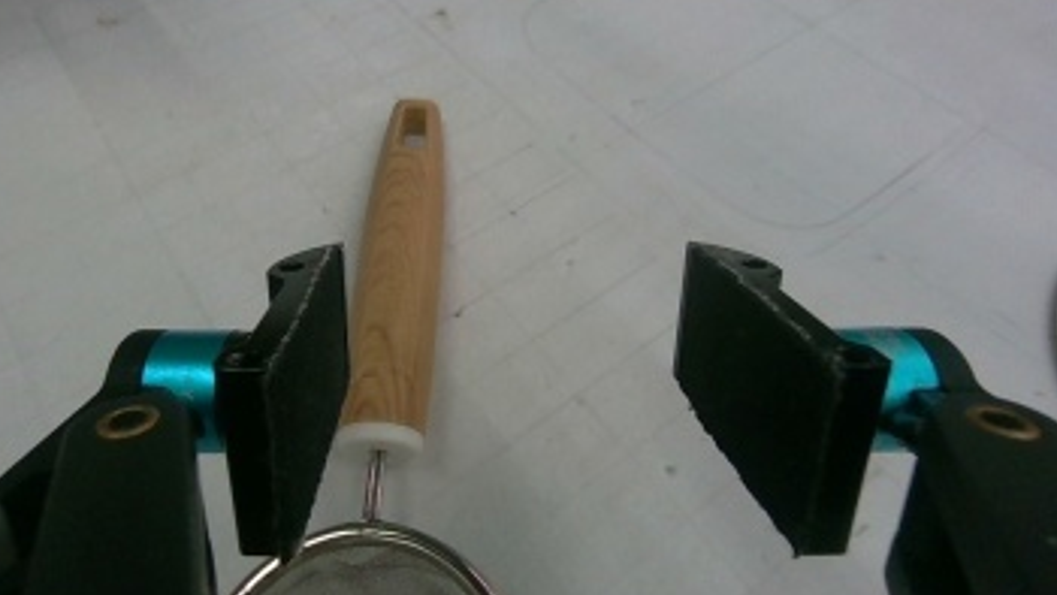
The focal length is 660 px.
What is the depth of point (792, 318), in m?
0.08
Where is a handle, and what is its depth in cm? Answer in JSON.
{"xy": [400, 264], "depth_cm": 17.9}
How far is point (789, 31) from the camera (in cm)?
25.6
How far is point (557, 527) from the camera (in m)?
0.15
